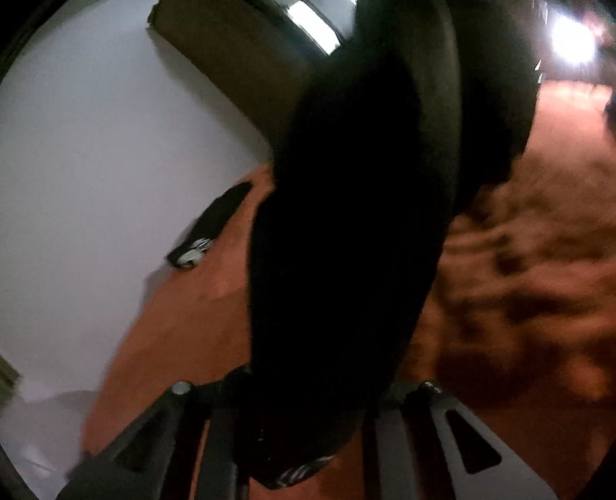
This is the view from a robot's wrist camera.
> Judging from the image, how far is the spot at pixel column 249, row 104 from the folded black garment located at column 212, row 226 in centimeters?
around 96.1 cm
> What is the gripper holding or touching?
a black cloth item, possibly a sock
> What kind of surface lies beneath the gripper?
an orange-red fabric-covered surface
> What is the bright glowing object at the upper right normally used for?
giving light
